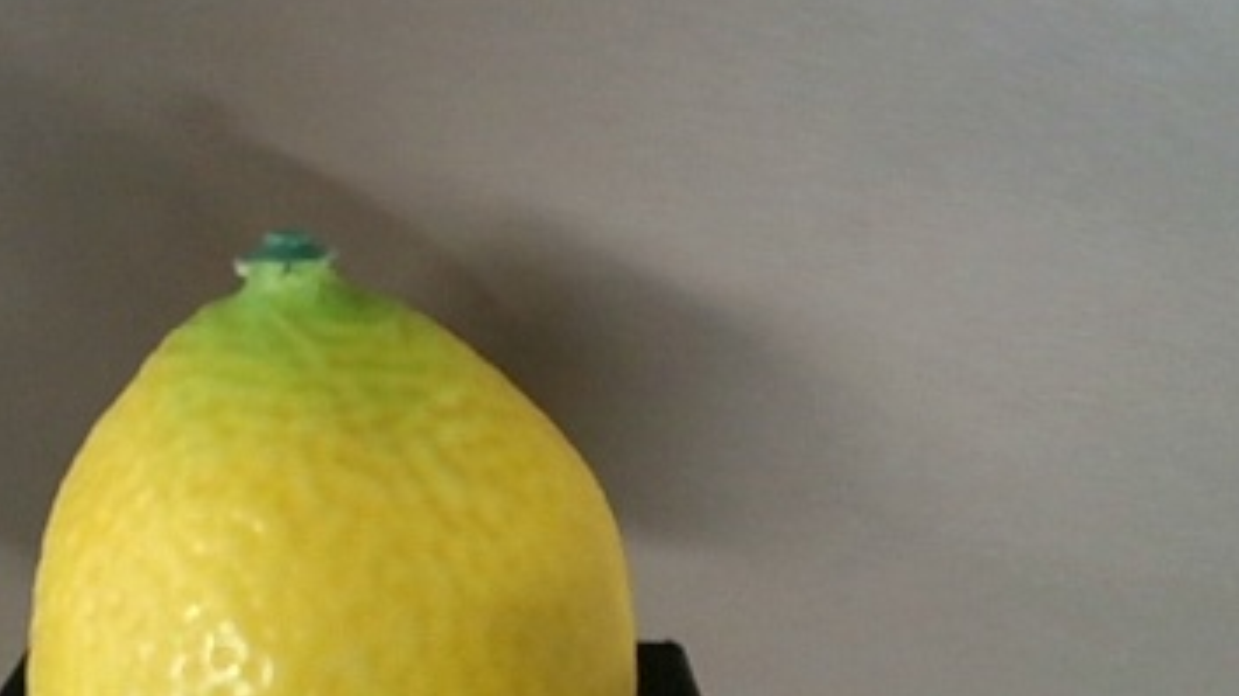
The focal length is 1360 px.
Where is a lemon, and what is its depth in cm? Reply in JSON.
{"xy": [334, 641], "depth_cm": 10.7}
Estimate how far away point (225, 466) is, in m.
0.115
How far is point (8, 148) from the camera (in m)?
0.162
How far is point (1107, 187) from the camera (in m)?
0.151
